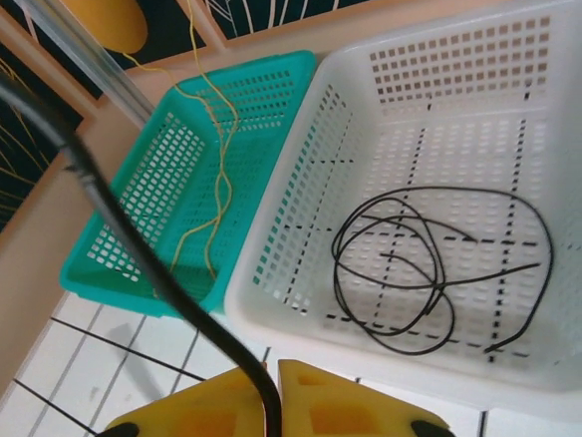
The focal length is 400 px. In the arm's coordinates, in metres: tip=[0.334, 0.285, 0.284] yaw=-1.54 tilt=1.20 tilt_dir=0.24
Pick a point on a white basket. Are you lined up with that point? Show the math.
White basket: at (469, 100)
Going straight down, the gripper lands: below the picture
Offset right in the picture ≈ 0.129 m
Offset up in the picture ≈ 0.349 m
Picture right, in the arm's axes = (cos(yaw), sin(yaw)) = (cos(-1.54), sin(-1.54)) = (0.031, -1.000)
Picture up, in the arm's axes = (-sin(yaw), cos(yaw)) = (1.000, 0.031)
Move = offset right · picture right + offset up · picture up = 0.129 · (0.031, -1.000) + 0.349 · (1.000, 0.031) = (0.353, -0.118) m
New position = tip + move = (0.334, 0.285) + (0.353, -0.118) = (0.687, 0.167) m
Distance to move = √(0.353² + (-0.118)²) = 0.372 m
Lined up (within 0.02 m)? 0.372 ≥ 0.02, so no
